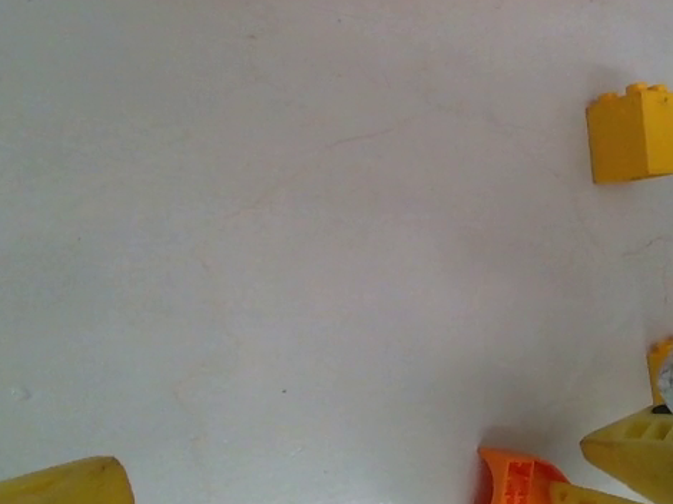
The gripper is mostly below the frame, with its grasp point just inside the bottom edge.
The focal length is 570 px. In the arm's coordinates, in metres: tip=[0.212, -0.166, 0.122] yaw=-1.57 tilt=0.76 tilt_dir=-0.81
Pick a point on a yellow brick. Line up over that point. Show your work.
Yellow brick: at (637, 141)
Going straight down, the gripper lands at: (222, 397)
Gap right in the picture: about 0.181 m
Gap up in the picture: about 0.103 m
Picture right, in the arm's axes = (cos(yaw), sin(yaw)) = (cos(-1.57), sin(-1.57)) = (0.001, -1.000)
Picture up, in the arm's axes = (-sin(yaw), cos(yaw)) = (1.000, 0.001)
Move = gap right * picture right + gap up * picture up = 0.181 * (0.001, -1.000) + 0.103 * (1.000, 0.001) = (0.103, -0.181) m
Goal = tip + move = (0.212, -0.166) + (0.103, -0.181) = (0.315, -0.347) m
Length of the move = sqrt(0.103^2 + (-0.181)^2) = 0.208 m
Lined up before the move (within 0.02 m)? 0.208 >= 0.02, so no
